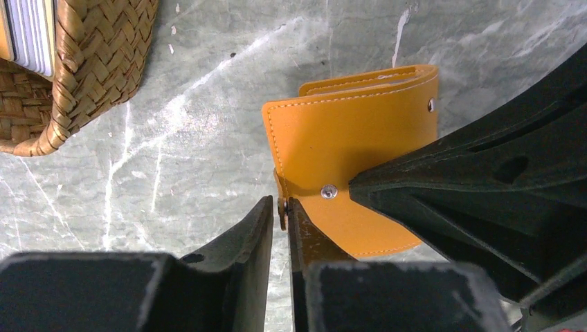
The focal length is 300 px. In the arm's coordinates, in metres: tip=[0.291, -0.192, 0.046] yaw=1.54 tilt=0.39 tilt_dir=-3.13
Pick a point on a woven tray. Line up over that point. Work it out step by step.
Woven tray: at (102, 27)
Spot straight below the gripper: (281, 191)
Gap right in the picture: about -0.060 m
Gap up in the picture: about 0.080 m
Picture right, in the arm's axes = (cos(yaw), sin(yaw)) = (cos(1.54), sin(1.54)) = (0.031, 1.000)
Picture up, in the arm's axes = (-sin(yaw), cos(yaw)) = (-1.000, 0.031)
Move = gap right * picture right + gap up * picture up = -0.060 * (0.031, 1.000) + 0.080 * (-1.000, 0.031) = (-0.082, -0.058) m
Target = tip + move = (0.291, -0.192) + (-0.082, -0.058) = (0.209, -0.250) m
Distance to move = sqrt((-0.082)^2 + (-0.058)^2) = 0.100 m
Already lined up (within 0.02 m)? 0.100 >= 0.02, so no
